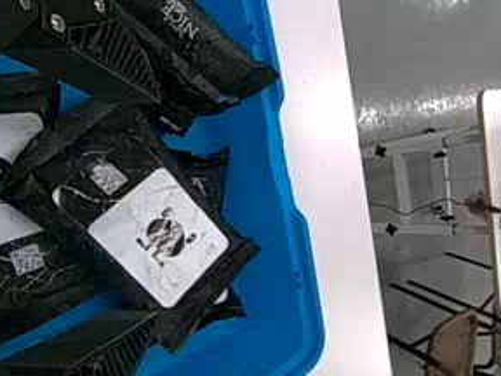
What gripper opening do I need for the white printed label near (155, 230)? A rough figure will do. Tell me briefly.
Around 6 cm, I'd say.
Estimate how far from the lens the white printed label near (155, 230) is. A rough figure will do. Tell me briefly.
The depth is 21 cm.
Find the depth of the labelled black packet near (13, 93). A rough figure will do. Tell me briefly.
20 cm or so.
